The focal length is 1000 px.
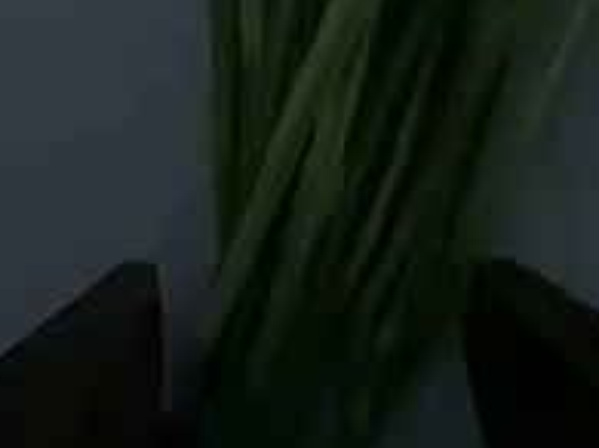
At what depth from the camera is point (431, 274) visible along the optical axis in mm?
107

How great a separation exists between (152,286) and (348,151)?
0.03 metres

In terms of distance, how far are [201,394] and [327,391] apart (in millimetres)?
13

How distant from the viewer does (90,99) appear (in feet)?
0.37

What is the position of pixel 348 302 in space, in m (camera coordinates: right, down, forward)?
(0.005, 0.008, 0.107)

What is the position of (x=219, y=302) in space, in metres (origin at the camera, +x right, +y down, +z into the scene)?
(-0.009, 0.008, 0.107)

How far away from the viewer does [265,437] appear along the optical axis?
4.18 inches

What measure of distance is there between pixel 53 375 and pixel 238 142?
0.04m

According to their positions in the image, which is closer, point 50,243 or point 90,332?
point 90,332

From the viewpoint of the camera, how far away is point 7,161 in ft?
0.37

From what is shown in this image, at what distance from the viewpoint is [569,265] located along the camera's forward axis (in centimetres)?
10.5

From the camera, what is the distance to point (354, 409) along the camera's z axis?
107mm

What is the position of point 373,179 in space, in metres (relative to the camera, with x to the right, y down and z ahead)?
(0.008, -0.005, 0.108)

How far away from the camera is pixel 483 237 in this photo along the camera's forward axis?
0.350 ft

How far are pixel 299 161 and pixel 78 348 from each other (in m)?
0.04

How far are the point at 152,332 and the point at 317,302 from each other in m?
0.02

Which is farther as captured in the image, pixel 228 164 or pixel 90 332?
pixel 228 164

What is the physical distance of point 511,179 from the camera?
107mm

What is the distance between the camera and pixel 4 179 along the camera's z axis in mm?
112

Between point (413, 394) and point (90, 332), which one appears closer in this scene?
point (90, 332)
